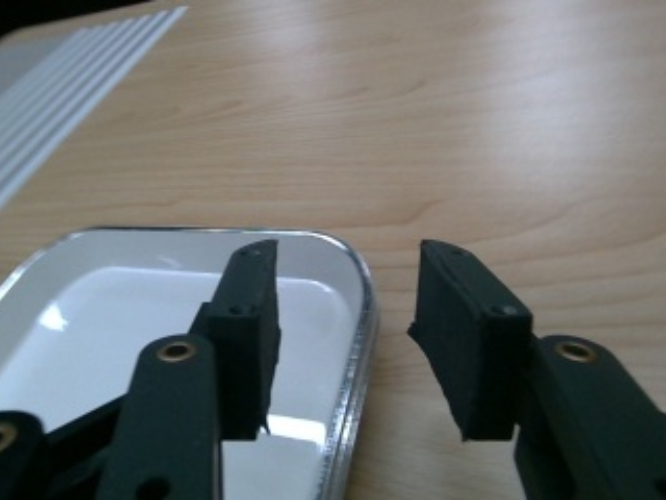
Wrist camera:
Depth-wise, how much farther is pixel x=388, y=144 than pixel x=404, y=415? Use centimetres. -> 8.9 centimeters
